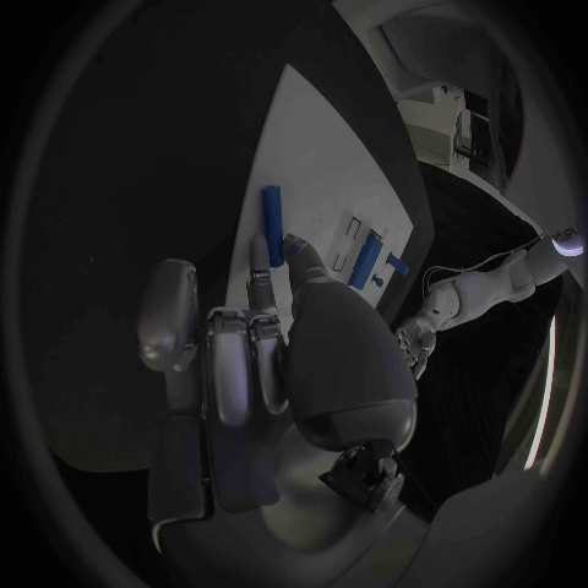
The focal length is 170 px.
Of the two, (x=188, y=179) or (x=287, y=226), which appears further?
(x=287, y=226)

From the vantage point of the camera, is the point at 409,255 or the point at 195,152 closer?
the point at 195,152

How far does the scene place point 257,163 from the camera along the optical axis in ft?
0.34

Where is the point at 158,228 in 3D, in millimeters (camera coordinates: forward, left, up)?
(86, 89, 35)

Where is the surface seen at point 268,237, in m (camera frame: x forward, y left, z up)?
(0.125, 0.017, 0.035)

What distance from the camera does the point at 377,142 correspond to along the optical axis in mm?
152

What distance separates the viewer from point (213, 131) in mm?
79

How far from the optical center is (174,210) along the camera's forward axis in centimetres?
8.8

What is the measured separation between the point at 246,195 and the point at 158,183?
6.2 cm

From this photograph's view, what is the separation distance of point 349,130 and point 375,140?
0.05 metres

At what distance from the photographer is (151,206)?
78mm

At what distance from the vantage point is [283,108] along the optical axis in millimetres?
90

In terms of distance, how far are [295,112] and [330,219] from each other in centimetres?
9.3

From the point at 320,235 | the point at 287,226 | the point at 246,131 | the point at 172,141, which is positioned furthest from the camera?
the point at 320,235

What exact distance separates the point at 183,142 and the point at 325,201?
12.8 cm

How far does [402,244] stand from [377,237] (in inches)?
7.14

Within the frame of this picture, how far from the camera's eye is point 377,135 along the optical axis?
147 millimetres

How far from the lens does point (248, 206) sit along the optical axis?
0.11 metres

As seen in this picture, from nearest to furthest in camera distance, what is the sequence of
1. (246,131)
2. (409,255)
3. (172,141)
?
(172,141) < (246,131) < (409,255)

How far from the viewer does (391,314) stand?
56.4 cm

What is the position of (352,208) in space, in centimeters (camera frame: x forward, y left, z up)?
(17.7, -7.3, 8.0)

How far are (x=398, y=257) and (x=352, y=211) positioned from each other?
239mm
